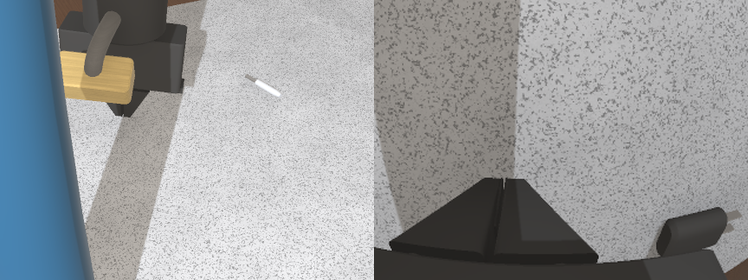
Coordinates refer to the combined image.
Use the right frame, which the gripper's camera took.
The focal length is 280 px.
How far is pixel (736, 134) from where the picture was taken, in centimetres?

13.4 centimetres

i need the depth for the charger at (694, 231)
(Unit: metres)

0.144 metres

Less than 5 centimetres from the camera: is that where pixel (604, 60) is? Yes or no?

No

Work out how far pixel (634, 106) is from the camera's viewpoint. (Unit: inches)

4.4 inches

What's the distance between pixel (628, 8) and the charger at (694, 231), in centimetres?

12.4 centimetres

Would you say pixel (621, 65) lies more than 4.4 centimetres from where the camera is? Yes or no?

Yes

